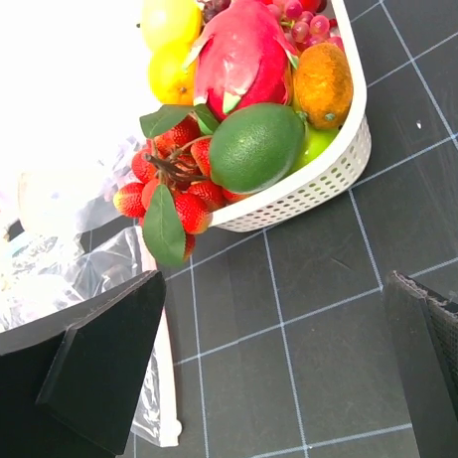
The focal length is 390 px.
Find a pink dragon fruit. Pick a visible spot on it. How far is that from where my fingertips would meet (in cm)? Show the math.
Where the fingertips would meet: at (271, 285), depth ~ 14.9 cm
Pink dragon fruit: at (242, 52), depth ~ 32.1 cm
Forward = object depth - fingertip depth = 32.1 - 14.9 = 17.2 cm
Right of the fingertips ~ -2.7 cm
Down from the fingertips ~ -17.2 cm
Straight-line distance = sqrt(forward**2 + right**2 + down**2) = sqrt(17.2**2 + (-2.7)**2 + (-17.2)**2) = 24.5 cm
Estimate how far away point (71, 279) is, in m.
0.590
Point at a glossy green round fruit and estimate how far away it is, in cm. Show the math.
Position in the image: (255, 146)
Edges: (210, 148), (301, 148)
Span in pixels = 301 - 210 = 91 px
Physical span ~ 7.3 cm
Distance = focal length * physical span / span in pixels = 390 * 7.3 / 91 = 31.3 cm
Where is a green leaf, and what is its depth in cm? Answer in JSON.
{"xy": [163, 232], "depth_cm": 33.5}
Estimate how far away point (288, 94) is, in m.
0.345
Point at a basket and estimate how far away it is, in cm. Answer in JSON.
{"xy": [329, 176], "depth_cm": 33.9}
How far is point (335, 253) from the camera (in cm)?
37.1
